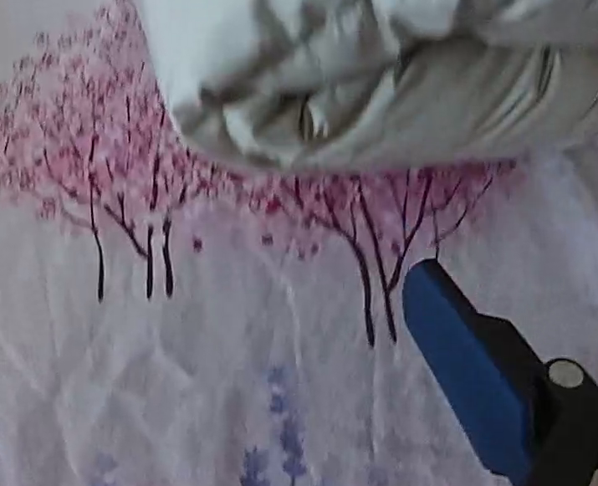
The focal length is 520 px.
[request] From the camera's point of view, is the point at (304, 145) more than 6.9 cm away? Yes or no?
[reply] yes
[request] distance camera the point at (466, 107)
Give it in centimetres.
[reply] From the look of it, the point at (466, 107) is 16.4 cm from the camera.
[request] The point at (328, 316) to the point at (204, 304), how far? Give it in centimetres.
[reply] The real-world distance between the point at (328, 316) and the point at (204, 304) is approximately 4.3 cm.
[request] The point at (270, 298) to the point at (479, 269), how far? Give it in centimetres.
[reply] Measured point to point, the point at (270, 298) and the point at (479, 269) are 8.3 cm apart.
